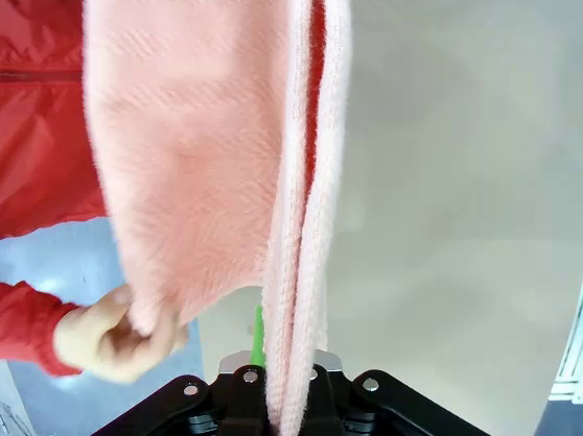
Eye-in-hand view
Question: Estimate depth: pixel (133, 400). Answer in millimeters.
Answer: That's 2013 mm.

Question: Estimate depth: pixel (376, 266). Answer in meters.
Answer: The depth is 0.509 m.

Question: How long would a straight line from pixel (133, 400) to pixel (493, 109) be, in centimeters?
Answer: Somewhere around 237.5 cm.

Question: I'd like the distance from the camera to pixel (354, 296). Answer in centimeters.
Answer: About 52.7 cm from the camera.

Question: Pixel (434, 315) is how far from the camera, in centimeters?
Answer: About 49.7 cm from the camera.

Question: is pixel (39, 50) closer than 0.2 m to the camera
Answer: No.

